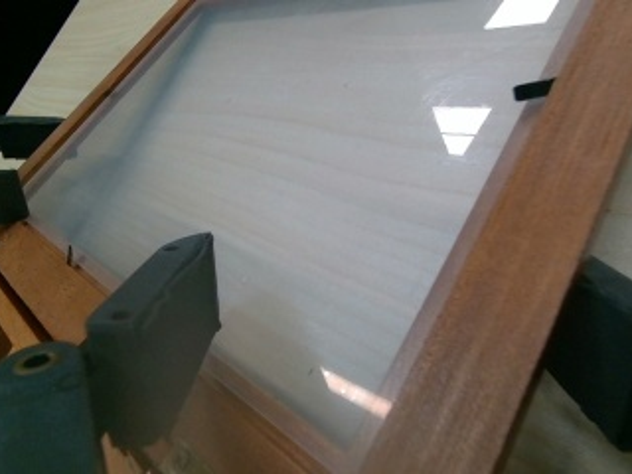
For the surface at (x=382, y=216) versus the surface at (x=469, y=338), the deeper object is the surface at (x=382, y=216).
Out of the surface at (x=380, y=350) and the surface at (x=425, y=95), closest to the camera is the surface at (x=380, y=350).
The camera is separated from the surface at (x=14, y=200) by 7.3 in.
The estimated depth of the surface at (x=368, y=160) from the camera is 6.1 in.
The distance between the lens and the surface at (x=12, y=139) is 9.7 in.
